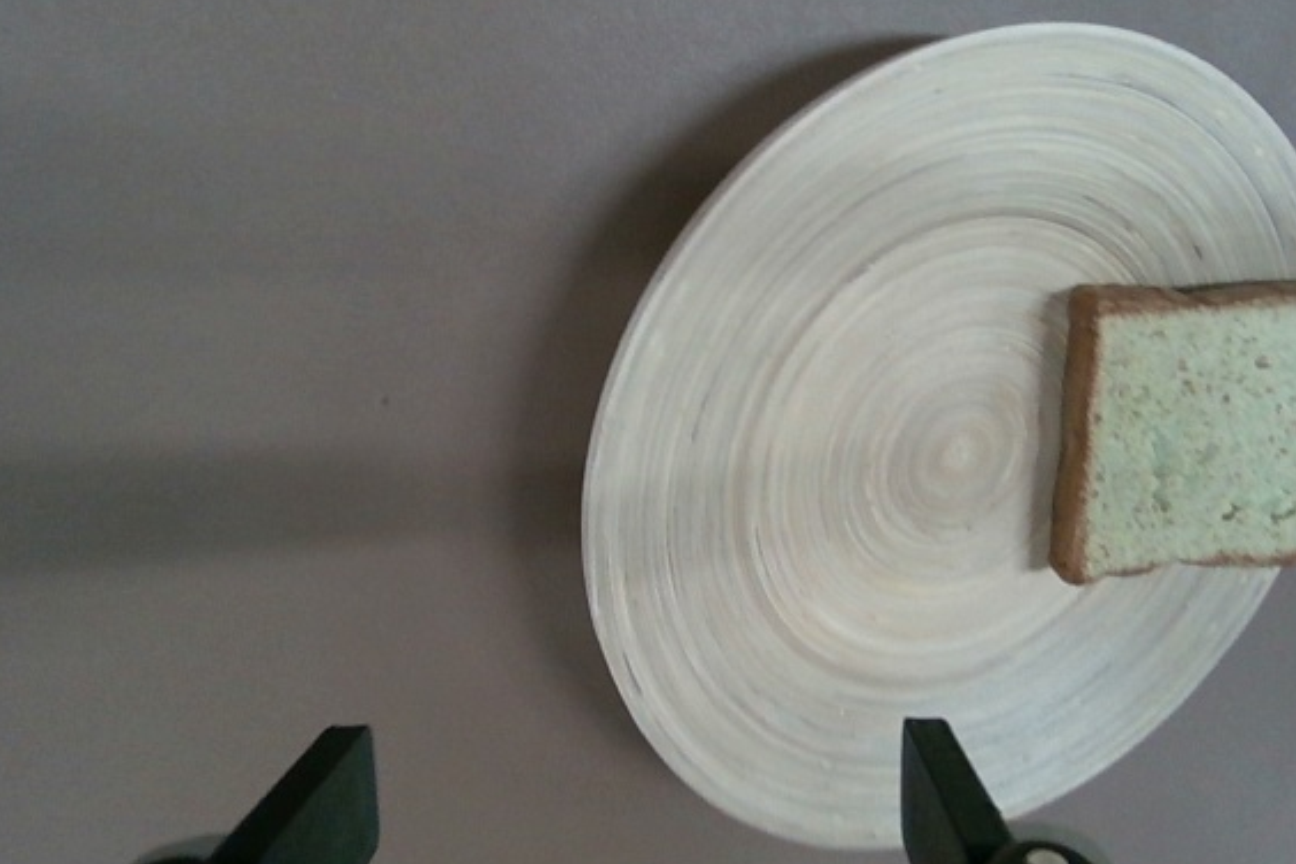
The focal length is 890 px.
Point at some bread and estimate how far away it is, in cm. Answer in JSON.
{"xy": [1232, 430], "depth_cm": 32.5}
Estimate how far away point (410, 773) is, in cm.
31.1
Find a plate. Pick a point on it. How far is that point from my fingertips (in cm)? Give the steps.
Where the fingertips would meet: at (643, 739), depth ~ 16.4 cm
Plate: at (876, 465), depth ~ 32.3 cm
Forward = object depth - fingertip depth = 32.3 - 16.4 = 15.9 cm
Right of the fingertips ~ 7.5 cm
Down from the fingertips ~ -4.0 cm
Total distance = sqrt(forward**2 + right**2 + down**2) = sqrt(15.9**2 + 7.5**2 + (-4.0)**2) = 18.0 cm
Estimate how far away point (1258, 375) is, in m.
0.32
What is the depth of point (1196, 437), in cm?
32.5
